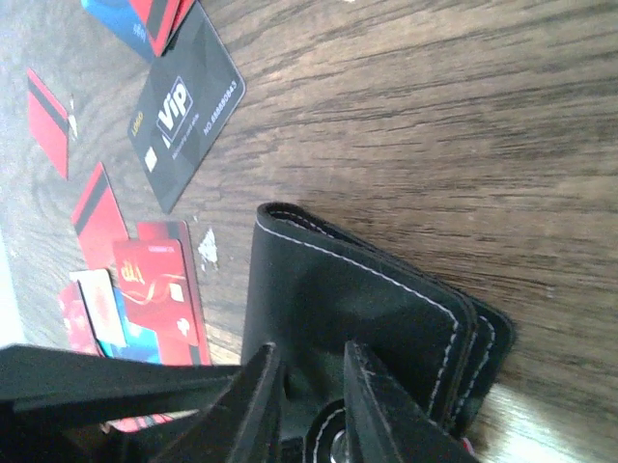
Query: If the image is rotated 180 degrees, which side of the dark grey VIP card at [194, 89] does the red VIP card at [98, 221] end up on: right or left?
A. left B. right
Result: B
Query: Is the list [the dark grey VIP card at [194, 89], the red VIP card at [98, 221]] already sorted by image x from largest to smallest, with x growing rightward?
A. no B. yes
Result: B
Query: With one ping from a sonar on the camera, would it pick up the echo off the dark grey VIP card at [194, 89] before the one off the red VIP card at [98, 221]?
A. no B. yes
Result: B
